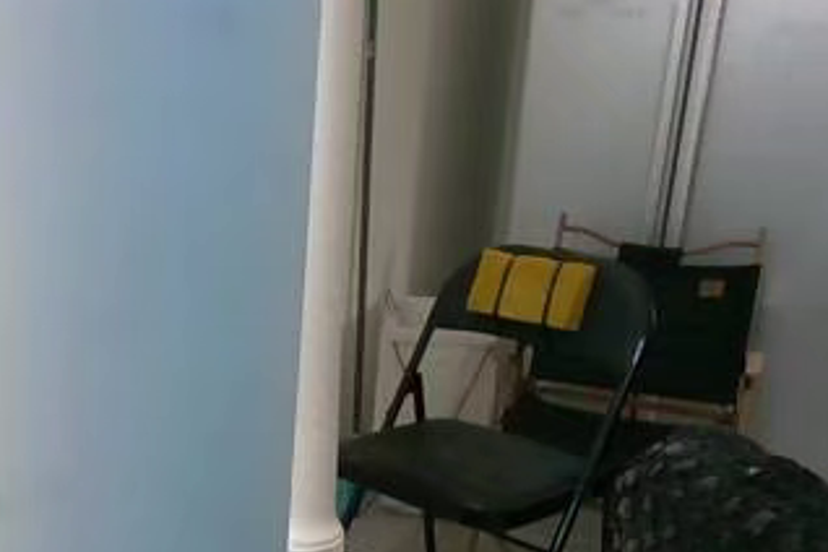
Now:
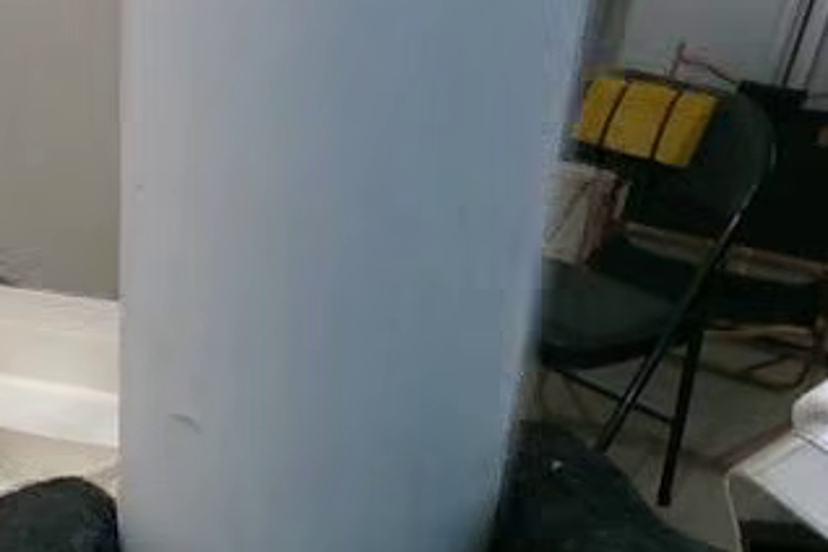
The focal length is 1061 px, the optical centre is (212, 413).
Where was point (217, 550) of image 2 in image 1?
moved
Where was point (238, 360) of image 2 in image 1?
moved
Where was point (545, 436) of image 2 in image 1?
on the gripper
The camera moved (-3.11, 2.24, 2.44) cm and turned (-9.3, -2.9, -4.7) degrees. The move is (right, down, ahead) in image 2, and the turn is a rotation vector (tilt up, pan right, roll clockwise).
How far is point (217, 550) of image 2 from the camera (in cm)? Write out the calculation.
Same point in image 1: it moved, so can't triangulate
Estimated depth ≈ 8.4 cm
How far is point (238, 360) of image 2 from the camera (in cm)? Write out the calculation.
Same point in image 1: it moved, so can't triangulate
Estimated depth ≈ 7.7 cm
